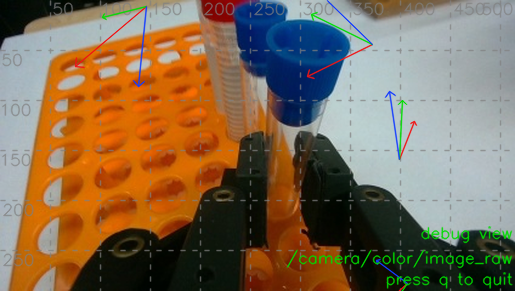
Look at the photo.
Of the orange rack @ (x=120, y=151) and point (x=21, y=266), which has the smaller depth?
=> point (x=21, y=266)
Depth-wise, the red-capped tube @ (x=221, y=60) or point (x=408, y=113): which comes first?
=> red-capped tube @ (x=221, y=60)
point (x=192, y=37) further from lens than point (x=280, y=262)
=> yes
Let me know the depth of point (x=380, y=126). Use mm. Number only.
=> 205
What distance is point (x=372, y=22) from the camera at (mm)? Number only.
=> 307
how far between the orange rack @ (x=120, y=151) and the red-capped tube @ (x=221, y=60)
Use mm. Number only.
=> 76
